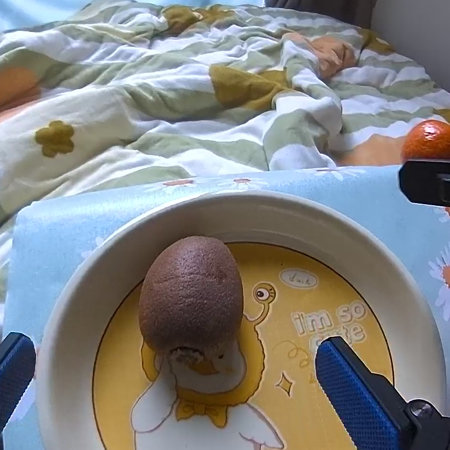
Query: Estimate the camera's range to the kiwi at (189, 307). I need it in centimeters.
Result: 14.0 cm
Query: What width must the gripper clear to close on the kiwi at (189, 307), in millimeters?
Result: 47 mm
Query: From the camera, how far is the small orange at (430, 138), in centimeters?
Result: 10.9 cm
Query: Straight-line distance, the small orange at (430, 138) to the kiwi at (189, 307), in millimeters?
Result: 131 mm
